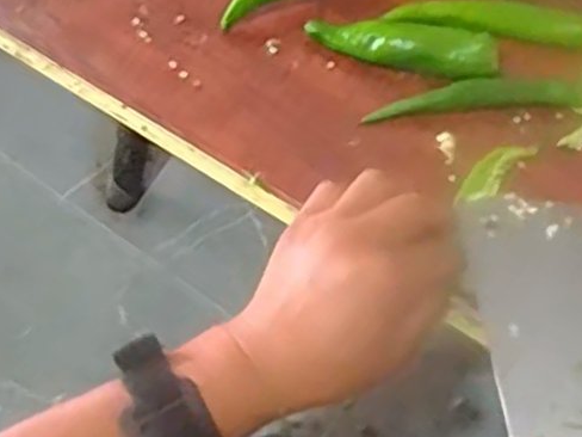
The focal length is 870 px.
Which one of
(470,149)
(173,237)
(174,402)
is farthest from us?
(173,237)

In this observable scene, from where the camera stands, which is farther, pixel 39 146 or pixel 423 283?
pixel 39 146

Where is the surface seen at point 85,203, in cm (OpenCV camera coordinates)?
(-30.5, -2.2, 129.2)

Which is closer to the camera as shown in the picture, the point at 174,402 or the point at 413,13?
the point at 174,402

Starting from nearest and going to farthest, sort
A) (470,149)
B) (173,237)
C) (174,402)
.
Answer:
(174,402) → (470,149) → (173,237)

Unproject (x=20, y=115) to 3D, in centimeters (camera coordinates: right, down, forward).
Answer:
(-41.3, -15.8, 133.4)

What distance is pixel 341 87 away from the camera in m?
0.513

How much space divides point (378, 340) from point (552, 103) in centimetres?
18.7

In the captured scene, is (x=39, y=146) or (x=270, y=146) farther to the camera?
(x=39, y=146)

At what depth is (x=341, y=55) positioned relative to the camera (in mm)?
520

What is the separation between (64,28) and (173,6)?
67 millimetres

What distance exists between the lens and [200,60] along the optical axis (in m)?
0.521

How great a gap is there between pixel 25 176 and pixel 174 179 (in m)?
0.222

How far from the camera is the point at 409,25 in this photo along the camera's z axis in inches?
19.84

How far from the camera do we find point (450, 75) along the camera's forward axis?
0.502m

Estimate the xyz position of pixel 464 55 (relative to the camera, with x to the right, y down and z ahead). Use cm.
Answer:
(10.0, -9.4, 49.9)

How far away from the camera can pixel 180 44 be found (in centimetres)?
52.6

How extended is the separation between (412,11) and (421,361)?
0.676 metres

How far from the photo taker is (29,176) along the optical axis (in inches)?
51.22

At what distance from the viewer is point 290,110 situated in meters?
0.506

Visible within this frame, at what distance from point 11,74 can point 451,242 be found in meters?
1.084

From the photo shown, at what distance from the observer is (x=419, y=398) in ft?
3.630

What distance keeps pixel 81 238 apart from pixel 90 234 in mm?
13
